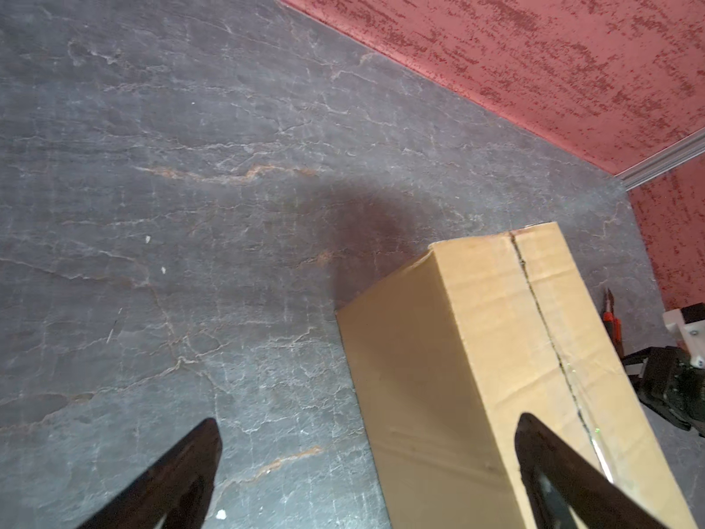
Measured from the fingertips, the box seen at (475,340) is 0.088 m away.
